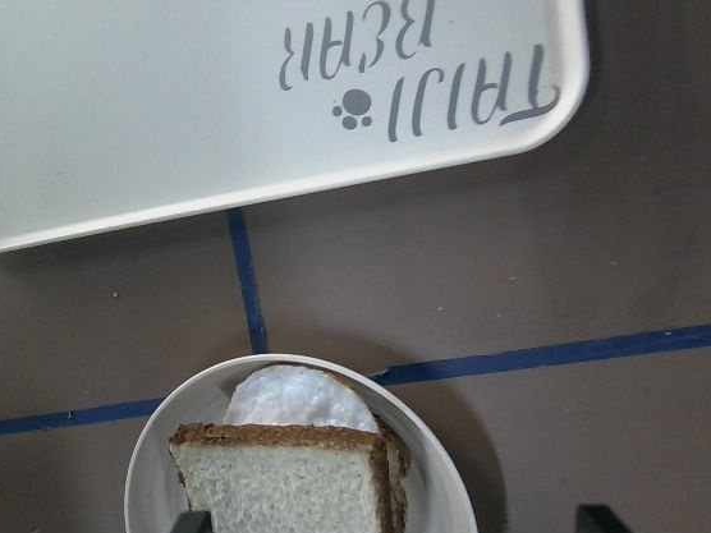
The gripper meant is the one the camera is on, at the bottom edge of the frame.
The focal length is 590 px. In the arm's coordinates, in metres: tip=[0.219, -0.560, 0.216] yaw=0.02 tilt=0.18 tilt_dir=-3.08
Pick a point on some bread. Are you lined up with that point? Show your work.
Bread: at (306, 504)
Where the gripper would land: (422, 378)
Offset right in the picture ≈ -0.052 m
Offset up in the picture ≈ -0.048 m
Picture right, in the arm's axes = (cos(yaw), sin(yaw)) = (cos(0.02), sin(0.02)) = (1.000, 0.020)
Picture up, in the arm's axes = (-sin(yaw), cos(yaw)) = (-0.020, 1.000)
Move = offset right · picture right + offset up · picture up = -0.052 · (1.000, 0.020) + (-0.048) · (-0.020, 1.000) = (-0.051, -0.049) m
Target = tip + move = (0.219, -0.560) + (-0.051, -0.049) = (0.168, -0.609) m
Distance to move = √((-0.051)² + (-0.049)²) = 0.071 m
Lined up (within 0.02 m)? 0.071 ≥ 0.02, so no
